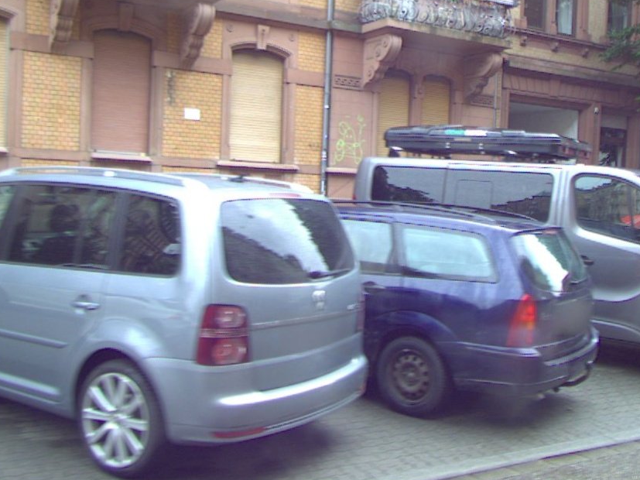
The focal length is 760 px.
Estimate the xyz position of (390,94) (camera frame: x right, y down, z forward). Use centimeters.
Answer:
(155, -310, 1677)

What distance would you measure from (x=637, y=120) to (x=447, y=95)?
6.80 m

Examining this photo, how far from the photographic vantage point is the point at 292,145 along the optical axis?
15541 millimetres

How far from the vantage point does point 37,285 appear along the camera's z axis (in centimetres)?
450

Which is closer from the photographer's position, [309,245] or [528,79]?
[309,245]

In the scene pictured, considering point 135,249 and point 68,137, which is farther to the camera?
point 68,137

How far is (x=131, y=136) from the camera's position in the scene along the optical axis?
1401 centimetres

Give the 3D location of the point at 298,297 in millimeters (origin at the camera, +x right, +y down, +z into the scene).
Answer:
(-128, 320, 4438)

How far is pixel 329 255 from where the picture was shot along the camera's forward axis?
4679mm

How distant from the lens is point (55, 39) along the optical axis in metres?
12.9

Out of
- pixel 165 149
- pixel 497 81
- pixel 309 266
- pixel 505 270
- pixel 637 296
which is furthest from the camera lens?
pixel 497 81

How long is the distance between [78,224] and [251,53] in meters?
11.2

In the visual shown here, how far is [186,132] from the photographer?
14323 millimetres

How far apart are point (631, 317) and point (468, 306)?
2697mm

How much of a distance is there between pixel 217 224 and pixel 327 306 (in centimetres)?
91

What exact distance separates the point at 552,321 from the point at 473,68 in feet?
40.6

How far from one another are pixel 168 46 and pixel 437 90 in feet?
21.3

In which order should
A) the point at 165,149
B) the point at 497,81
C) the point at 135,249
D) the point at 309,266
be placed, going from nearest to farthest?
the point at 135,249, the point at 309,266, the point at 165,149, the point at 497,81

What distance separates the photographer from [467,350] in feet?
17.6

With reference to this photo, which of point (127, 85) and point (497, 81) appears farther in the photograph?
point (497, 81)

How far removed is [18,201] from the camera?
15.9 ft

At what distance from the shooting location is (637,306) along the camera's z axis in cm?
718

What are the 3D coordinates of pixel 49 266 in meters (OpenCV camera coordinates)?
(-1.60, 0.15, 4.51)
